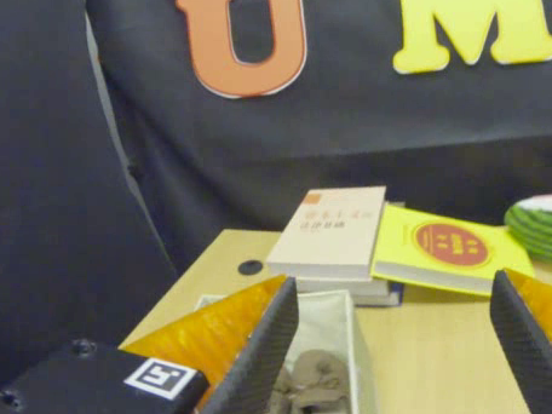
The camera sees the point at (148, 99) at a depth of 39.2 inches.
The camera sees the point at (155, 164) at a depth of 43.6 inches.
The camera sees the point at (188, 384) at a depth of 3.4 inches.
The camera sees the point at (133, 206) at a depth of 44.2 inches.
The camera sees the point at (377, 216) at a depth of 27.4 inches.
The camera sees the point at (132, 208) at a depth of 44.0 inches.
